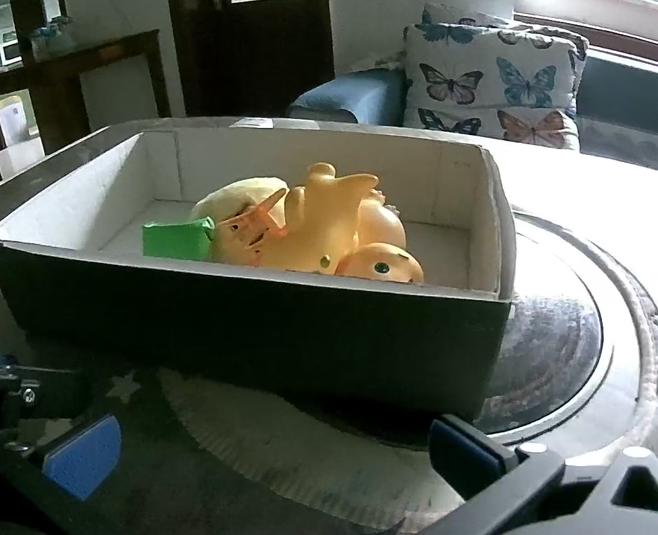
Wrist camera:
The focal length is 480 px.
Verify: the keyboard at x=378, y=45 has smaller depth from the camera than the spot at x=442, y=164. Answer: Keyboard not visible.
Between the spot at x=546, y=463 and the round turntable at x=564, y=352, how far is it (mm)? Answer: 185
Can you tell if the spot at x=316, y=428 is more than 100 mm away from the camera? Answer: Yes.
